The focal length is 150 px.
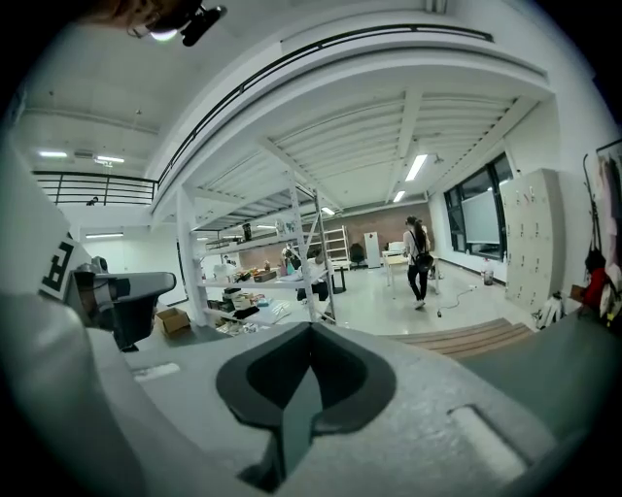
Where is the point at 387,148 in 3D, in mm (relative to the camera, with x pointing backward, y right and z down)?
(-2217, 1384, -1891)

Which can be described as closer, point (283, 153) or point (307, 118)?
point (307, 118)

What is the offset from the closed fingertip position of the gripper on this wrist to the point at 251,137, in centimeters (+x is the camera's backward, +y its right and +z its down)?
(-126.1, -68.8, -134.8)

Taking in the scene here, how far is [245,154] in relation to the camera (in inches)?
77.04

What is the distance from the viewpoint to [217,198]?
2.88 metres

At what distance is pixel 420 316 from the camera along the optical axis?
1862 mm

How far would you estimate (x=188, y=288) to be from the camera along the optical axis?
1917 millimetres

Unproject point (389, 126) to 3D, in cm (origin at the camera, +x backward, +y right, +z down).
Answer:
(-166.8, 115.5, -186.0)

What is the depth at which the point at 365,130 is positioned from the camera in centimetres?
177.9

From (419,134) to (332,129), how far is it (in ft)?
4.97

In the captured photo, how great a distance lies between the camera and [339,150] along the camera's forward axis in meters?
2.29

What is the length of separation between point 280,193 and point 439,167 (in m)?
4.35

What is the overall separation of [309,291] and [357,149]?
2.53m

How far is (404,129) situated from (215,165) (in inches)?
110.00

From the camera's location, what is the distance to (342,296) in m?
3.49

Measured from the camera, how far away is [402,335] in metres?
1.45

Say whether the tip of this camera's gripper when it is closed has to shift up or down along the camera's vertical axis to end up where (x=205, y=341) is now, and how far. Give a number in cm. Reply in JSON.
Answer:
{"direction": "down", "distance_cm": 112.1}

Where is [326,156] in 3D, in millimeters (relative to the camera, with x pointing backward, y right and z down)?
(-2427, 256, -1721)

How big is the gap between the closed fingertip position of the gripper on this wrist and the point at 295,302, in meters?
1.90

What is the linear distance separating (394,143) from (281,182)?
2.42m

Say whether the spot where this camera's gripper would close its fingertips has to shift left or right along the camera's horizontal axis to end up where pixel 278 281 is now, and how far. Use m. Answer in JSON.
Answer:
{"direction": "left", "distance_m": 0.318}

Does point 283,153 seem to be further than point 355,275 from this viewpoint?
No

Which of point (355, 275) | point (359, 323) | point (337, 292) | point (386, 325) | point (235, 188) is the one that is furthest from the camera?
point (355, 275)

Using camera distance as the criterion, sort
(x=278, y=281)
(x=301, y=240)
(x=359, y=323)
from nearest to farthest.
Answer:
(x=301, y=240) < (x=278, y=281) < (x=359, y=323)

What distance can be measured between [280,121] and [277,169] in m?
1.41

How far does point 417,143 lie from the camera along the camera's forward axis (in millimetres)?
1987

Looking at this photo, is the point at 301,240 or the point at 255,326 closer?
the point at 301,240
